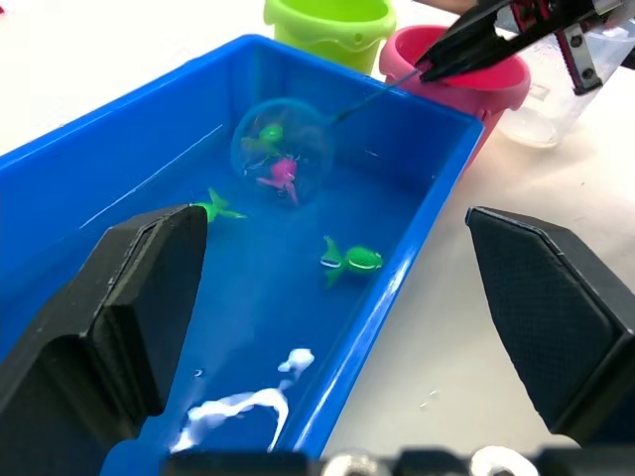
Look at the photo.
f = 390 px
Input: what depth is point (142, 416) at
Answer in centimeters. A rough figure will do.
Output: Its depth is about 7 cm.
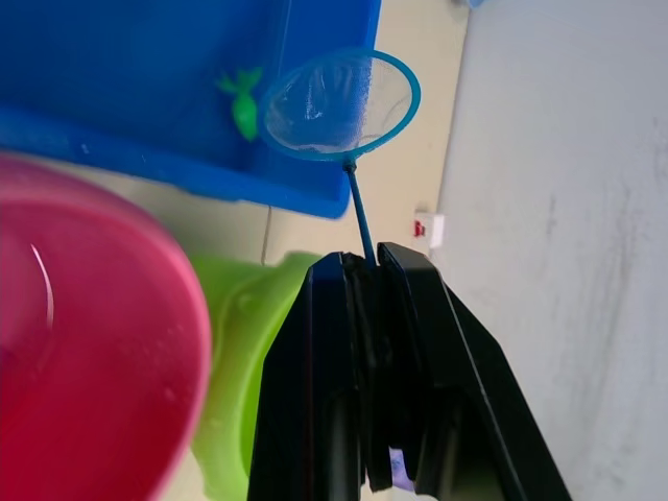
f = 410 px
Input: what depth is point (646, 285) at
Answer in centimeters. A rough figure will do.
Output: Its depth is about 52 cm.
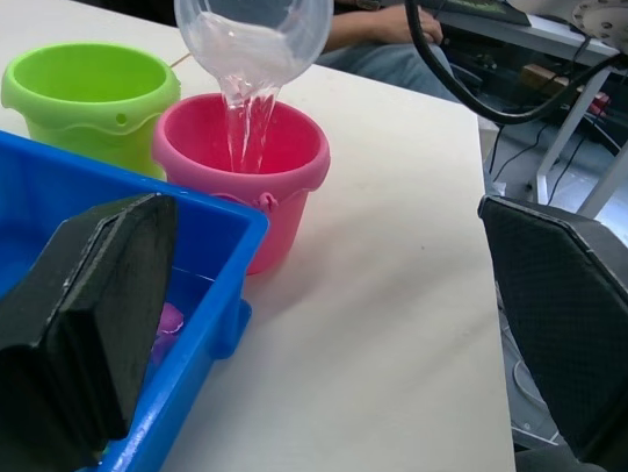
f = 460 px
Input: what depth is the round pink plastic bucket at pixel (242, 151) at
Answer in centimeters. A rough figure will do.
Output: Its depth is about 30 cm.
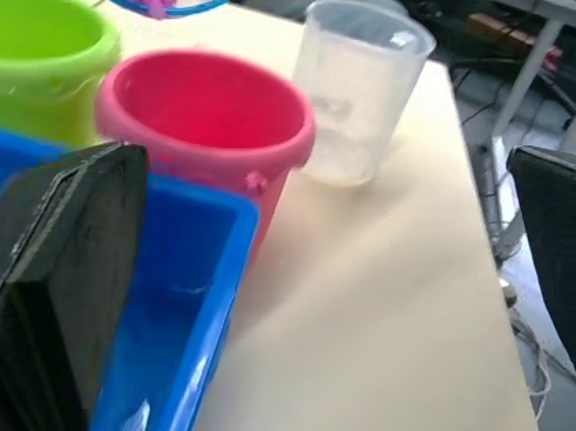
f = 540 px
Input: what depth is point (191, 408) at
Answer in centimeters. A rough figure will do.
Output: Its depth is about 17 cm.
